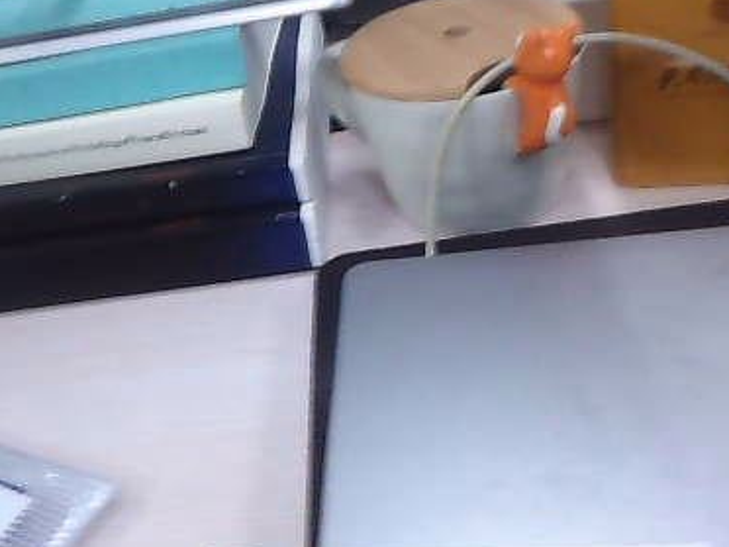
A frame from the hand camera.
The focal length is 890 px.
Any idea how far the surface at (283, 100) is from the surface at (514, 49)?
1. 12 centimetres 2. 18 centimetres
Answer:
1
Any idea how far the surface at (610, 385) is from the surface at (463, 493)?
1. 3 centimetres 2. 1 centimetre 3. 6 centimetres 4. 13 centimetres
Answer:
3
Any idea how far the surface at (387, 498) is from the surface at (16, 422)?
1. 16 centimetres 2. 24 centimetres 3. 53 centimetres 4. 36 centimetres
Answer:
1
